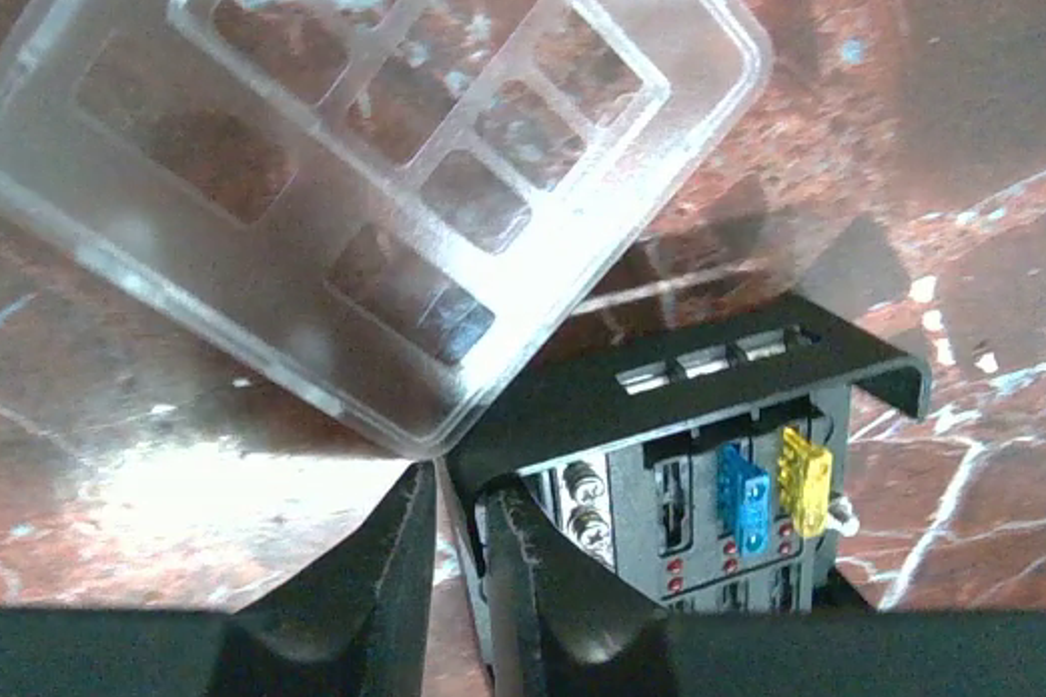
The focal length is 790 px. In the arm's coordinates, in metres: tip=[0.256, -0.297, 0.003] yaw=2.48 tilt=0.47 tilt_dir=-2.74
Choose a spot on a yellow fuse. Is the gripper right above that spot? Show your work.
Yellow fuse: pixel (804, 461)
Spot straight below the gripper: (428, 473)
Offset right in the picture ≈ 0.066 m
Offset up in the picture ≈ 0.005 m
Picture right, in the arm's axes = (cos(yaw), sin(yaw)) = (cos(2.48), sin(2.48)) = (-0.789, 0.614)
Picture up, in the arm's axes = (-sin(yaw), cos(yaw)) = (-0.614, -0.789)
Move = offset right × picture right + offset up × picture up = 0.066 × (-0.789, 0.614) + 0.005 × (-0.614, -0.789) = (-0.055, 0.037) m
Target = tip + move = (0.256, -0.297) + (-0.055, 0.037) = (0.201, -0.260) m
Distance to move = √((-0.055)² + 0.037²) = 0.066 m
Lined up (within 0.02 m)? 0.066 ≥ 0.02, so no
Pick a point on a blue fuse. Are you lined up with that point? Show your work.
Blue fuse: pixel (742, 481)
Spot straight below the gripper: (428, 473)
Offset right in the picture ≈ 0.054 m
Offset up in the picture ≈ 0.003 m
Picture right, in the arm's axes = (cos(yaw), sin(yaw)) = (cos(2.48), sin(2.48)) = (-0.789, 0.614)
Picture up, in the arm's axes = (-sin(yaw), cos(yaw)) = (-0.614, -0.789)
Move = offset right × picture right + offset up × picture up = 0.054 × (-0.789, 0.614) + 0.003 × (-0.614, -0.789) = (-0.044, 0.031) m
Target = tip + move = (0.256, -0.297) + (-0.044, 0.031) = (0.212, -0.266) m
Distance to move = √((-0.044)² + 0.031²) = 0.054 m
Lined up (within 0.02 m)? 0.054 ≥ 0.02, so no
